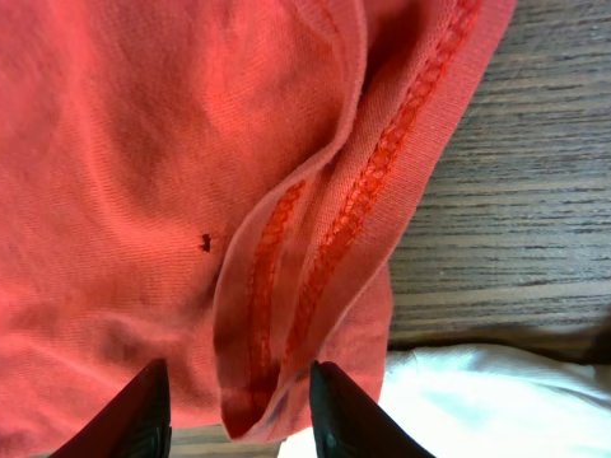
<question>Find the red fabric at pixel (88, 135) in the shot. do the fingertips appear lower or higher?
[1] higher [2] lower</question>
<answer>2</answer>
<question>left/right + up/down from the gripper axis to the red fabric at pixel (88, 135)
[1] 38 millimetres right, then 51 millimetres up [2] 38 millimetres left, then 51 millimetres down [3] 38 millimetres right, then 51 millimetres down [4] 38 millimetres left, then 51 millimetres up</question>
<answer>4</answer>
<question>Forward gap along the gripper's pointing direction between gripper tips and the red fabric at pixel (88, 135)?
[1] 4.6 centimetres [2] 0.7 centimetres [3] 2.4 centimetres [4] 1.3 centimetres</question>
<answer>3</answer>
